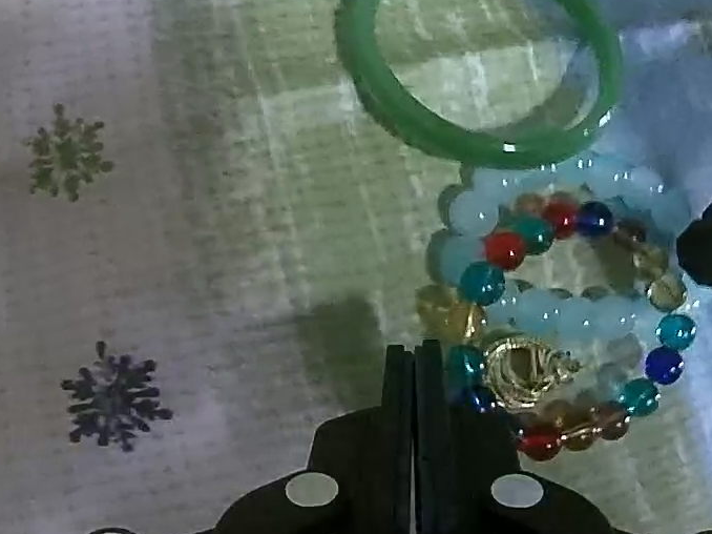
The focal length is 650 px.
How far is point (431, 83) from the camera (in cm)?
16.2
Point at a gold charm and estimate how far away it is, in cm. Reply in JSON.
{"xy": [523, 370], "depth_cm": 14.5}
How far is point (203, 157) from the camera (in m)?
0.142
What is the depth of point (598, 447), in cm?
14.5
